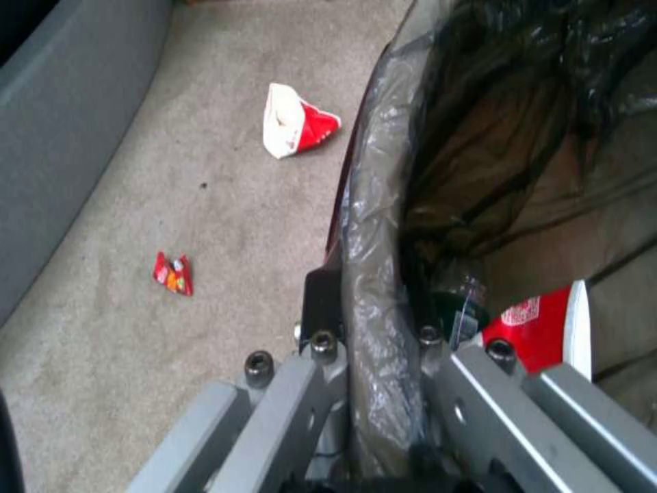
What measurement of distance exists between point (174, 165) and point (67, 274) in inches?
9.44

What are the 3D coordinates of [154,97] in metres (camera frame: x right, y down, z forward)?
(-0.409, -0.270, 0.778)

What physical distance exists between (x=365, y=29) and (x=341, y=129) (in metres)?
0.257

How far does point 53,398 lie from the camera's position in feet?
1.618

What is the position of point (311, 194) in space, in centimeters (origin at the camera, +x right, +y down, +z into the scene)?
(-3.2, -7.8, 61.6)

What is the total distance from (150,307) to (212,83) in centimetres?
42.9

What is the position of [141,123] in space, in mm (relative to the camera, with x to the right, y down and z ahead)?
(-419, -213, 741)

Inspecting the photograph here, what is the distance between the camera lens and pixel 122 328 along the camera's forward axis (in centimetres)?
54.0

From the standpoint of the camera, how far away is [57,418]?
0.482 m

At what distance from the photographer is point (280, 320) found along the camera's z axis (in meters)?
0.522

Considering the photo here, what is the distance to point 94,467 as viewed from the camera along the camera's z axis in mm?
458

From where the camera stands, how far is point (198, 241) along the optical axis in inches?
23.67

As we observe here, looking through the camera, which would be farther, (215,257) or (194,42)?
(194,42)

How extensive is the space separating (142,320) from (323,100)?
1.542 ft

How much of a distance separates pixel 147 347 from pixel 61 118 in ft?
1.107

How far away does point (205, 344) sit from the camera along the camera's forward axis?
0.520m

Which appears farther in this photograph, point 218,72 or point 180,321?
point 218,72

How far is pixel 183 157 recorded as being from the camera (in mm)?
688

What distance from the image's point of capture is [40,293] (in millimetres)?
572

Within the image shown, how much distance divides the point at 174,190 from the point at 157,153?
0.098 m

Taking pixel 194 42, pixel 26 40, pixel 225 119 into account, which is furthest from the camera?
pixel 194 42

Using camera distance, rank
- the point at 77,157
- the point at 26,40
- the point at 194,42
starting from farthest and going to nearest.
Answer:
the point at 194,42
the point at 77,157
the point at 26,40
